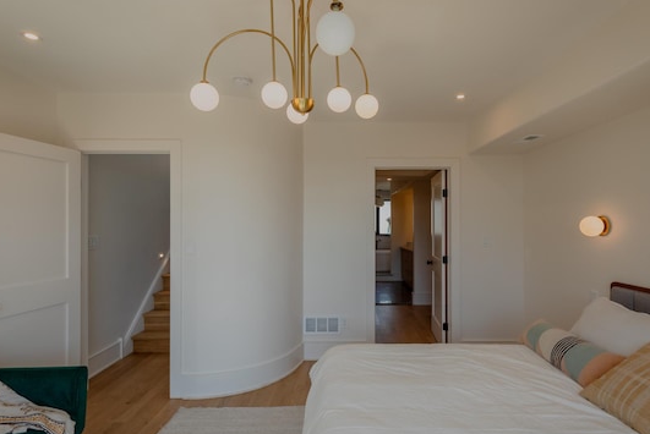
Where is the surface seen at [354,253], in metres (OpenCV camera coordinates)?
(0.33, 0.40, 3.46)

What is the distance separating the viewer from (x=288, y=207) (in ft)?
10.4

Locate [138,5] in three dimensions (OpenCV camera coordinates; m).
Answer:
(-0.93, -1.07, 1.70)

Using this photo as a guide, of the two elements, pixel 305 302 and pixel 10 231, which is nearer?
pixel 10 231

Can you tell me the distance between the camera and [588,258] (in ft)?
8.04

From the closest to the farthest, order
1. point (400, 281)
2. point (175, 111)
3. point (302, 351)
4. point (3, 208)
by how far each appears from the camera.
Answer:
point (3, 208)
point (175, 111)
point (302, 351)
point (400, 281)

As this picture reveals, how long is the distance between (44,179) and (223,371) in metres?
2.01

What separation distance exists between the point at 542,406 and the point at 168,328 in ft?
12.0

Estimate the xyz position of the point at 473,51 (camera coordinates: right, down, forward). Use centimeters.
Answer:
(95, -105, 199)

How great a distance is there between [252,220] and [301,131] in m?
1.14

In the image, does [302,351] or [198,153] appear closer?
[198,153]

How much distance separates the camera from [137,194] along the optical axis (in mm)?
3917

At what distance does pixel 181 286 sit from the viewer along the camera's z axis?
9.18 ft

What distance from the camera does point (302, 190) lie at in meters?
3.45

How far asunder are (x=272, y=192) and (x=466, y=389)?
2.17m

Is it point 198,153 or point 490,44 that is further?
point 198,153

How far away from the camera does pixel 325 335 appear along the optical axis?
344cm

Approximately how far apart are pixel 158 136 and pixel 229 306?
1581 mm

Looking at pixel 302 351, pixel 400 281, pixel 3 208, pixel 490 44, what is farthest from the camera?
pixel 400 281

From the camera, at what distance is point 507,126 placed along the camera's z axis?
2.59 m

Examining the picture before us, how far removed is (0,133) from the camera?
7.36 feet

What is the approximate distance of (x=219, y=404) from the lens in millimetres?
2648

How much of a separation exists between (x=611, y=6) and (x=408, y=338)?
141 inches
